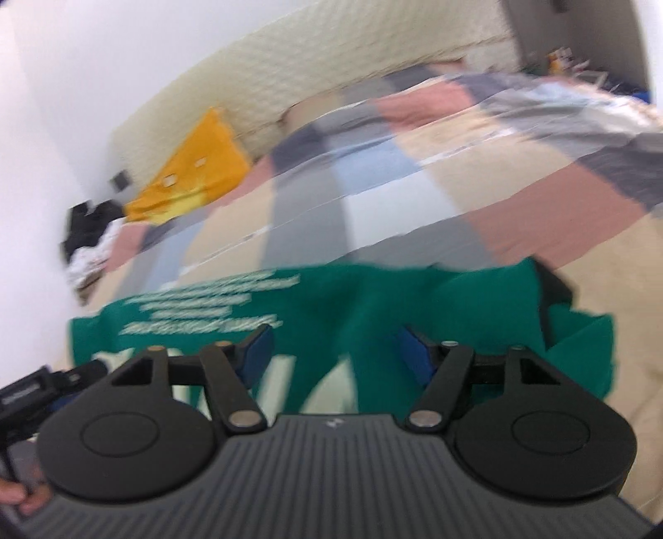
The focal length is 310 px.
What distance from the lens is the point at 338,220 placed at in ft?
1.696

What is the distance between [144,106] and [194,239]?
0.802 m

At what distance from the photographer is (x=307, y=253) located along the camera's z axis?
474mm

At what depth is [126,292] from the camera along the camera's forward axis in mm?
714

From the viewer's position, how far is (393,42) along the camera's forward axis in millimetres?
902

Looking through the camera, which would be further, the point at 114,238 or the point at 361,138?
the point at 114,238

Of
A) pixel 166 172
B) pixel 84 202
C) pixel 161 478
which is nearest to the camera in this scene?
pixel 161 478

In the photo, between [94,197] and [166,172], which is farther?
[94,197]

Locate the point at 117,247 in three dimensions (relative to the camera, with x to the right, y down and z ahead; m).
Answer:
(-0.829, -0.037, 0.953)

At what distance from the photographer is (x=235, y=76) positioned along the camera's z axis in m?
0.979

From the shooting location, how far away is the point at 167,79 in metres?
1.010

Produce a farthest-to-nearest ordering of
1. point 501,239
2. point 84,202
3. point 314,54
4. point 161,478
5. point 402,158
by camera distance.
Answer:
point 84,202 > point 314,54 > point 402,158 > point 501,239 > point 161,478

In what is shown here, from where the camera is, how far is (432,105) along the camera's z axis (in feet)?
2.310

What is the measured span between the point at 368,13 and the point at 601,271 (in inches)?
43.23

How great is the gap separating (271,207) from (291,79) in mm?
616

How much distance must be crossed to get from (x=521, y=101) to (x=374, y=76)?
21.80 inches

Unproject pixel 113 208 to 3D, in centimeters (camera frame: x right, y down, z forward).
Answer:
(-118.3, -26.0, 130.7)

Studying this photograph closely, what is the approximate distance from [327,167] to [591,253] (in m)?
0.606

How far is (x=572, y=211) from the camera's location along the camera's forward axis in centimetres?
30.6

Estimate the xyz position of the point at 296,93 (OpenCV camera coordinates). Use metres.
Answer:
(-0.150, -0.601, 1.017)

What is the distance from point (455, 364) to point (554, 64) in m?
1.390

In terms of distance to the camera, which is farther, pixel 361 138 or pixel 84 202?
pixel 84 202

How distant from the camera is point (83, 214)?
3.907ft
